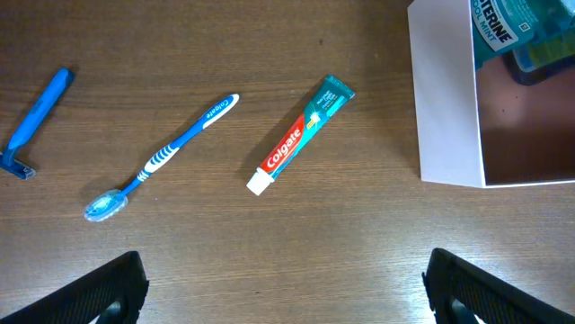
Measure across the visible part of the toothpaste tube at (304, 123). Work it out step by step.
Real size ≈ 14.3 cm
Edge pixels: (247, 185), (342, 84)
Size in the image = √((342 - 247)² + (185 - 84)²) = 139 px
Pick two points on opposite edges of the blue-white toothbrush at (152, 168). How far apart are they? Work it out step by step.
Real size ≈ 18.2 cm
Edge pixels: (88, 220), (235, 103)
Size in the image = √((235 - 88)² + (220 - 103)²) = 188 px
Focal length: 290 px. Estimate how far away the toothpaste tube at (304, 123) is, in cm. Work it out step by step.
Depth = focal length · real size / size in the image = 290 · 14.3 / 139 = 29.8 cm
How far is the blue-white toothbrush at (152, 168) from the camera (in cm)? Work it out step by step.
Depth = focal length · real size / size in the image = 290 · 18.2 / 188 = 28.1 cm
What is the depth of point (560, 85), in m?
0.33
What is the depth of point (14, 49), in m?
0.29
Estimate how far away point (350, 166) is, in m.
0.31
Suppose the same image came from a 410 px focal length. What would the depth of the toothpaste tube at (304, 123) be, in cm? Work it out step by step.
Depth = focal length · real size / size in the image = 410 · 14.3 / 139 = 42.2 cm
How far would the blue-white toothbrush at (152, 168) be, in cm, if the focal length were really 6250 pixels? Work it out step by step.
Depth = focal length · real size / size in the image = 6250 · 18.2 / 188 = 605.1 cm
